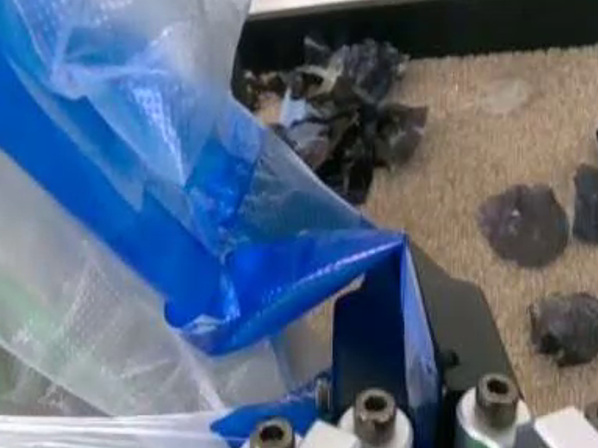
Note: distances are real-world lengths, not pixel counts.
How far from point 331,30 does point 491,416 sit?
0.47 metres

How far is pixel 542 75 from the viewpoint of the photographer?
44.4cm

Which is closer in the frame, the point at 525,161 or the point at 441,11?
the point at 525,161

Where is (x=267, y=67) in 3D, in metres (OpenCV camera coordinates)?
(-0.031, -0.124, 0.554)

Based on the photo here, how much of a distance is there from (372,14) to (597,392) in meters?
0.33

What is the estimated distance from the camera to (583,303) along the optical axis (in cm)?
30.4

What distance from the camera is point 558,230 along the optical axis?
347 millimetres

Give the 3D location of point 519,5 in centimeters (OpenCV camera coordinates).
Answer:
(20.0, -14.9, 45.1)

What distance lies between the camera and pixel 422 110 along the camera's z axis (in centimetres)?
43.3

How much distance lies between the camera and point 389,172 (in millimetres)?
427

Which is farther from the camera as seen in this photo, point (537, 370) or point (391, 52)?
point (391, 52)

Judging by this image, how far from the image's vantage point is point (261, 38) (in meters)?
0.54

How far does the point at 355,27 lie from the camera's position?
50.4 cm

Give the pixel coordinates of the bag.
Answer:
(39, 205)

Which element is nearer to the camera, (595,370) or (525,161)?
(595,370)

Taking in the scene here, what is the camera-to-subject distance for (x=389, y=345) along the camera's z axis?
0.10 m

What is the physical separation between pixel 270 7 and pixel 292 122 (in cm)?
10.8

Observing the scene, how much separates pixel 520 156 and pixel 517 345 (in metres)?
0.14
